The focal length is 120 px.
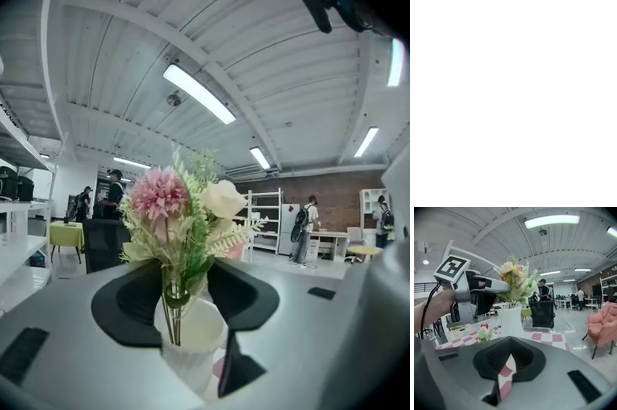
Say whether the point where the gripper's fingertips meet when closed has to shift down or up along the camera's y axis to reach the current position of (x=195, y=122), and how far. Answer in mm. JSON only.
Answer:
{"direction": "up", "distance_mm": 1718}

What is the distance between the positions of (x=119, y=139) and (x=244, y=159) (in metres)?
3.767

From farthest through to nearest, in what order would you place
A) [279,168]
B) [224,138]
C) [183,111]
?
1. [279,168]
2. [224,138]
3. [183,111]

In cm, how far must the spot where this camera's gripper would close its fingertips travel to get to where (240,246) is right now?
165.7

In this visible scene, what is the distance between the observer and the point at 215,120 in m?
2.083

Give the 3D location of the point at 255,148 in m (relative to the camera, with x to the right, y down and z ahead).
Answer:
(1.089, -1.195, 2.377)

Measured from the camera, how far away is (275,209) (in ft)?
12.606

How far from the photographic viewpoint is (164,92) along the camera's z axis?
4.503 ft

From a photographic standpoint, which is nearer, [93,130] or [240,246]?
[240,246]

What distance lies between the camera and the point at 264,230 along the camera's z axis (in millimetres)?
4086

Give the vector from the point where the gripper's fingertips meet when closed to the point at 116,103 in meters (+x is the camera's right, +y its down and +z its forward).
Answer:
(-1.491, -1.873, 1.266)

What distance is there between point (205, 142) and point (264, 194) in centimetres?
264.7

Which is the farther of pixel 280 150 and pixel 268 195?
pixel 268 195

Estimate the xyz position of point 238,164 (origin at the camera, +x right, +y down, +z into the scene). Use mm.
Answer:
(1224, -1413, 4139)

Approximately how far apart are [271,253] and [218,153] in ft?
11.375

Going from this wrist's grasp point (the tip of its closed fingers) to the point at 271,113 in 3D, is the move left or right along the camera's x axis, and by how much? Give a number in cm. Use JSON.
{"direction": "right", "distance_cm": 124.3}

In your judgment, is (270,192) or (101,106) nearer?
(101,106)

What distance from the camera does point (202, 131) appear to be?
8.037ft

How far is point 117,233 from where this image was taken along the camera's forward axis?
35.09 inches

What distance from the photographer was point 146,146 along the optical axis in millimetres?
2988

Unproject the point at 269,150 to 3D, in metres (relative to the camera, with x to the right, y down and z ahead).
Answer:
(1.574, -1.265, 2.639)

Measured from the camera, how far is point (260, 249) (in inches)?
154.76

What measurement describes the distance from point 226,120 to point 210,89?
0.537m

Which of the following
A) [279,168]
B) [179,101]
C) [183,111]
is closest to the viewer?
[179,101]

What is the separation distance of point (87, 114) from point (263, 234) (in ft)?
18.194

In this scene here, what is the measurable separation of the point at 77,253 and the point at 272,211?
5.133 meters

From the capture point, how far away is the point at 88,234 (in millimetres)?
727
